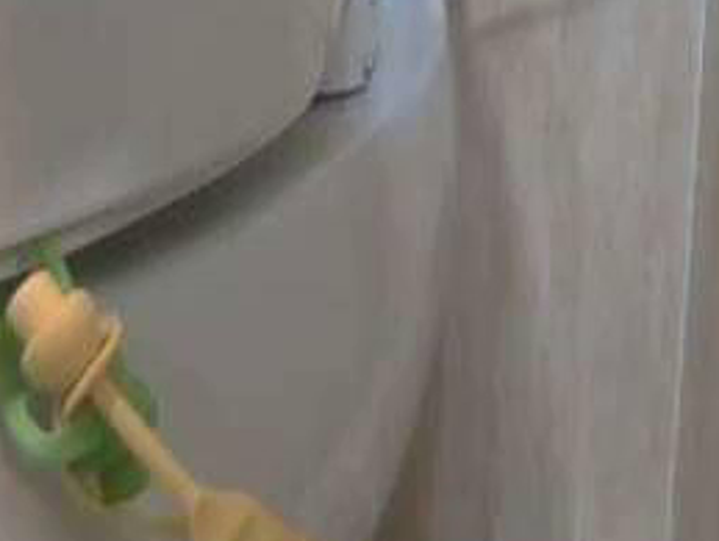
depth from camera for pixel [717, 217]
~755 mm
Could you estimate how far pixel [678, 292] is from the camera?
~816 mm
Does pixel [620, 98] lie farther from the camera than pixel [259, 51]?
yes
